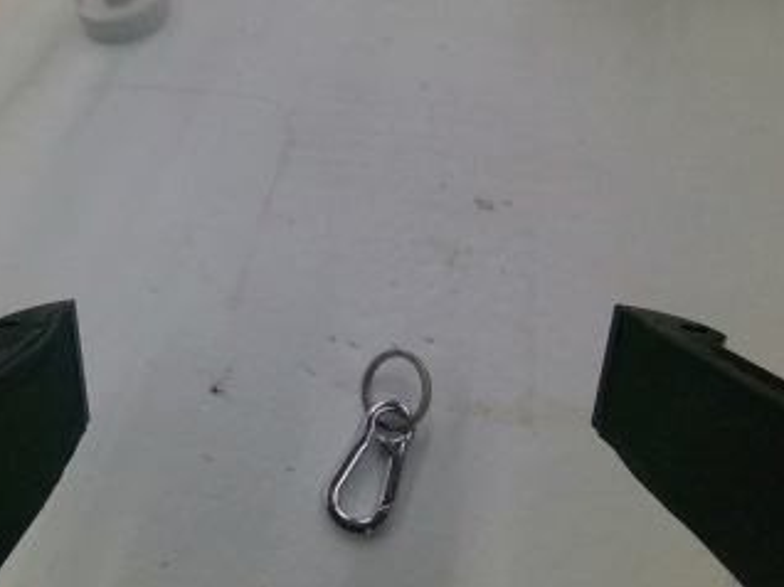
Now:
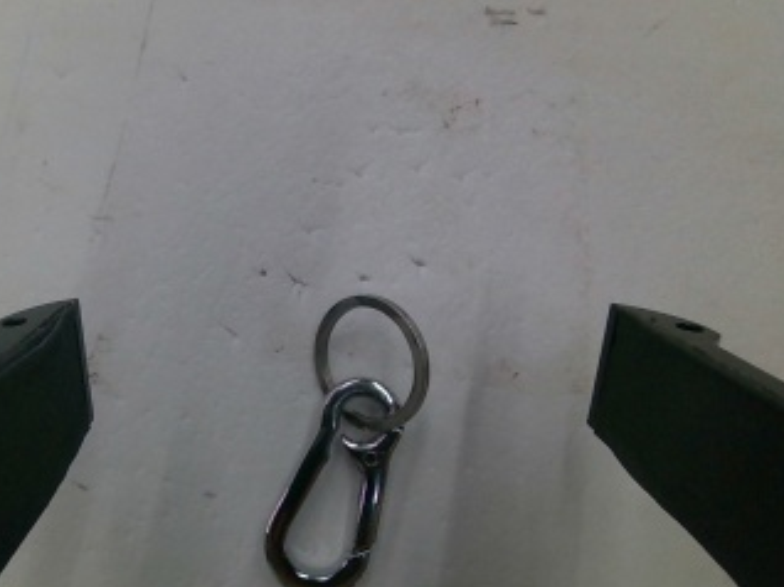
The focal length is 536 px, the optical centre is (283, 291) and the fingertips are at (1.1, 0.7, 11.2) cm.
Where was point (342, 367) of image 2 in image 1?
[379, 397]
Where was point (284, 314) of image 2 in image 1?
[344, 364]
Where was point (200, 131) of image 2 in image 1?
[299, 255]
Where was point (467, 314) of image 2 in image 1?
[457, 372]
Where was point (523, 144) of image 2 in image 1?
[496, 276]
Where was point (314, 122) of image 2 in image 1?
[369, 255]
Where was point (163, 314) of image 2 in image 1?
[269, 358]
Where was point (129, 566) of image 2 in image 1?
[235, 510]
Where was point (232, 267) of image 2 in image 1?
[314, 334]
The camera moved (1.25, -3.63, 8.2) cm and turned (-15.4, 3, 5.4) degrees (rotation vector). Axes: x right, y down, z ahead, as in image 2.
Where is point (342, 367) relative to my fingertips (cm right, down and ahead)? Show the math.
Match in image 1: (379, 397)
Lens distortion: small
With the camera's turn undone = (379, 397) rotated by (15.4, -3, -5.4) degrees = (352, 243)
Disparity in y = 243 − 367 = -124 px
Pixels from centre = 243 − 291 = -48 px
Depth = (focal length × move down − pixels from centre × move ahead) ÷ disparity = (536 × (-3.63) − (-48) × 8.2) ÷ (-124) = (-1945.68 − (-393.6)) ÷ (-124) = -1552.08 ÷ (-124) = 12.5 cm
Right of the camera = (x − centre x) × depth ÷ focal length = (342 − 283) × 12.5 ÷ 536 = 1.4 cm
Down from the camera = (y − centre y) × depth ÷ focal length = (367 − 291) × 12.5 ÷ 536 = 1.8 cm
Offset = (right, down, depth) − fingertips = (1.4, 1.8, 12.5) − (1.1, 0.7, 11.2) = (0.3, 1.1, 1.3) cm
Between the fingers? maybe
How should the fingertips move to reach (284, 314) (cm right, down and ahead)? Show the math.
Match in image 1: (344, 364)
Lens distortion: small
With the camera's turn undone = (344, 364) rotated by (15.4, -3, -5.4) degrees = (315, 214)
Disparity in y = 214 − 314 = -100 px
Pixels from centre = 214 − 291 = -77 px
Depth = (focal length × move down − pixels from centre × move ahead) ÷ disparity = (536 × (-3.63) − (-77) × 8.2) ÷ (-100) = (-1945.68 − (-631.4)) ÷ (-100) = -1314.28 ÷ (-100) = 13.1 cm
Right of the camera = (x − centre x) × depth ÷ focal length = (284 − 283) × 13.1 ÷ 536 = 0.0 cm
Down from the camera = (y − centre y) × depth ÷ focal length = (314 − 291) × 13.1 ÷ 536 = 0.6 cm
Offset = (right, down, depth) − fingertips = (0.0, 0.6, 13.1) − (1.1, 0.7, 11.2) = (-1.1, -0.1, 1.9) cm
Between the fingers? no
